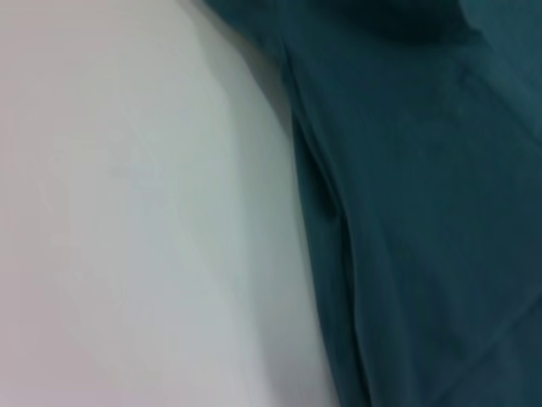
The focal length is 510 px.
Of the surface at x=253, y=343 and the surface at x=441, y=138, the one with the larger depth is the surface at x=441, y=138.
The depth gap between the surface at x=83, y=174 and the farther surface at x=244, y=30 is 3.8 cm.
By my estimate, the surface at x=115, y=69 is 22.0 cm from the camera.
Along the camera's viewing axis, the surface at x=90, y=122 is 21.0 cm out.
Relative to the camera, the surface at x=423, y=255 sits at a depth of 22.6 cm.
